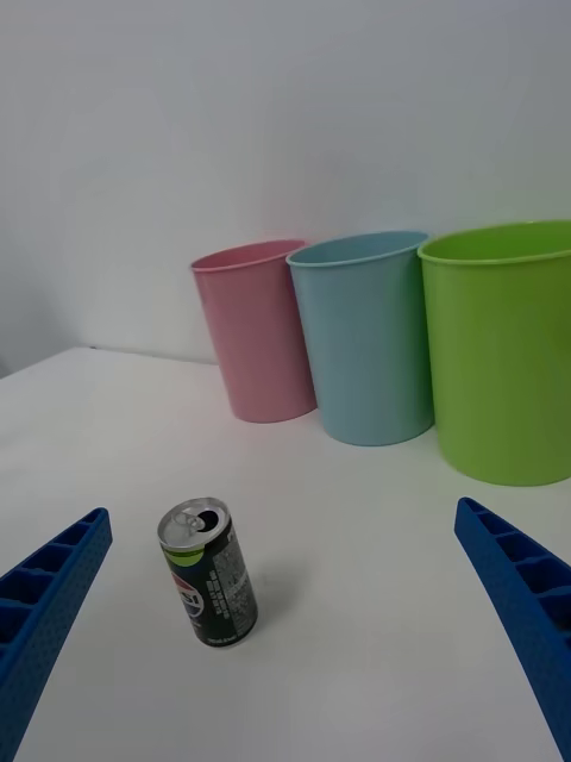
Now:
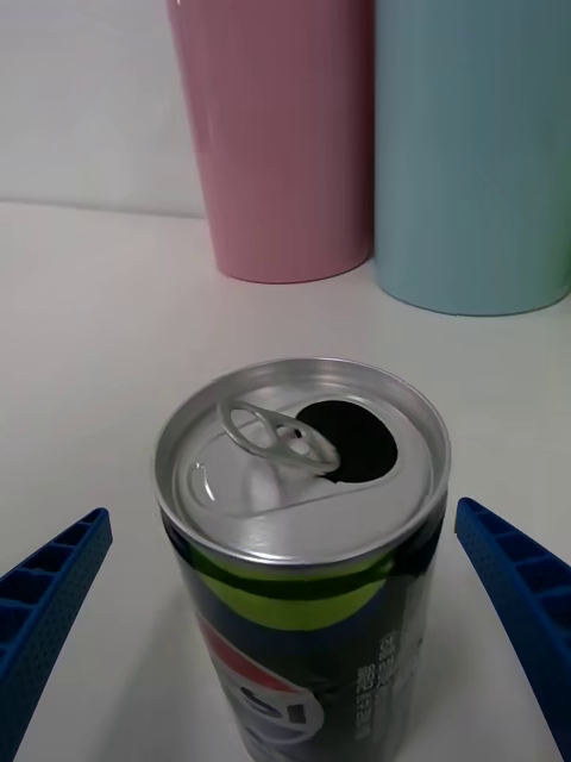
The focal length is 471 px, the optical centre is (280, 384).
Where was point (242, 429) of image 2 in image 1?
[177, 519]
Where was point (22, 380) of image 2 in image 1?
[115, 488]
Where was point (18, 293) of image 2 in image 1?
[112, 429]
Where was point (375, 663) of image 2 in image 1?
[211, 580]
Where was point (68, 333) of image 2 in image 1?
[140, 459]
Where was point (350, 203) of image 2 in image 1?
[302, 376]
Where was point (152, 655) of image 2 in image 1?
[166, 609]
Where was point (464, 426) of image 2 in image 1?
[328, 515]
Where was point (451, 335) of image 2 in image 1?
[347, 460]
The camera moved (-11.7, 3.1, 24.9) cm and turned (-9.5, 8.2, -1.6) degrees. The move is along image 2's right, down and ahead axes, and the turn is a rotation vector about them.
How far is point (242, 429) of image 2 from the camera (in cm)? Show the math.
Same point in image 1: (177, 519)
Lens distortion: small
With the camera's turn undone = (177, 519) rotated by (9.5, -8.2, 1.6) degrees = (105, 438)
Shift in x = 105 - 242 = -137 px
Pixels from centre = 105 - 280 = -175 px
Depth = (focal length · move right - pixels from centre · move ahead) / shift = (471 · (-11.7) - (-175) · 24.9) / (-137) = (-5510.7 - (-4357.5)) / (-137) = -1153.2 / (-137) = 8.4 cm
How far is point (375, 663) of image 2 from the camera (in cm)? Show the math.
Same point in image 1: (211, 580)
Lens distortion: small
With the camera's turn undone = (211, 580) rotated by (9.5, -8.2, 1.6) degrees = (141, 495)
Shift in x = 141 - 375 = -234 px
Pixels from centre = 141 - 280 = -139 px
Depth = (focal length · move right - pixels from centre · move ahead) / shift = (471 · (-11.7) - (-139) · 24.9) / (-234) = (-5510.7 - (-3461.1)) / (-234) = -2049.6 / (-234) = 8.8 cm
